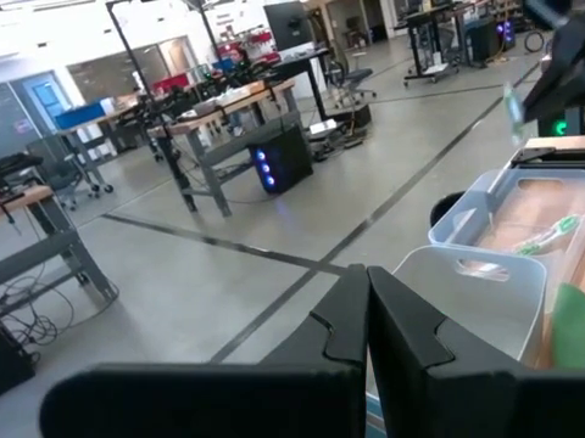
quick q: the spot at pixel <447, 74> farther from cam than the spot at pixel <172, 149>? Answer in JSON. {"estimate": true}
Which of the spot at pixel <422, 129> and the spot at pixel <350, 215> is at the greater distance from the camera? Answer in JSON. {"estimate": "spot at pixel <422, 129>"}
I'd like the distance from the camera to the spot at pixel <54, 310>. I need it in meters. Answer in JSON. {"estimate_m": 2.95}
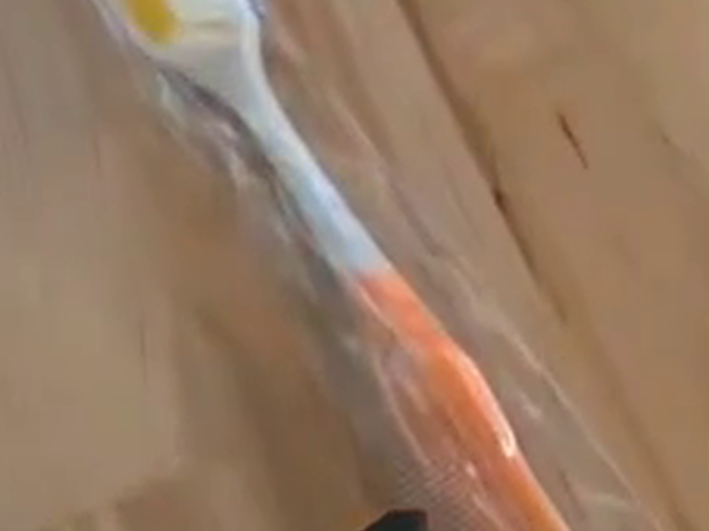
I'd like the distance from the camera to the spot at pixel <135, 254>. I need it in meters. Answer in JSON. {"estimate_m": 0.14}
